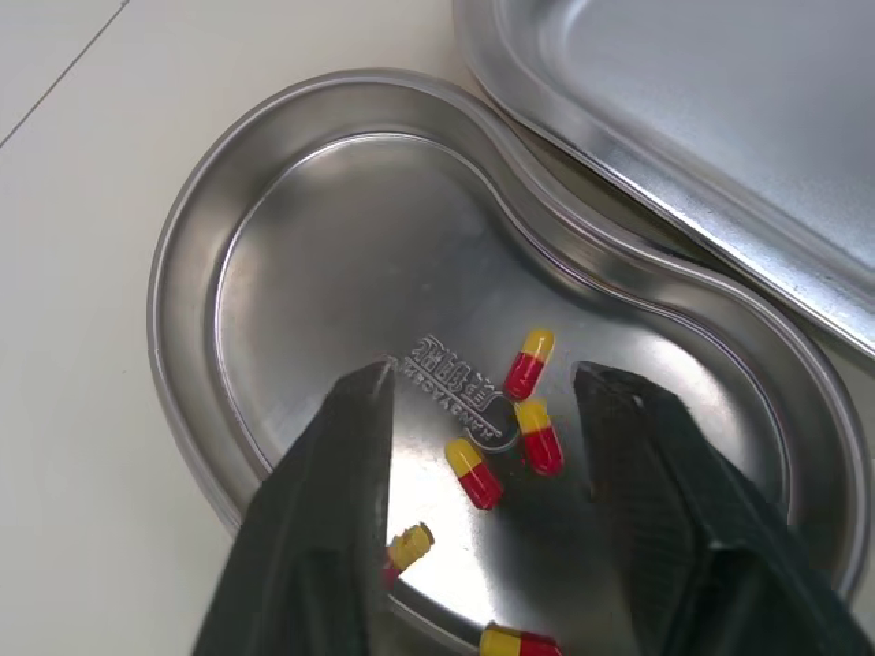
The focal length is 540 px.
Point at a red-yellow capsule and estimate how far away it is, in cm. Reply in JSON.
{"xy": [542, 447], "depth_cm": 13.1}
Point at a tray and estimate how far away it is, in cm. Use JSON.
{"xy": [369, 219], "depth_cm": 15.8}
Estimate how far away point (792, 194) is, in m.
0.141
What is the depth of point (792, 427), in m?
0.119
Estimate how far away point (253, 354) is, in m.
0.159
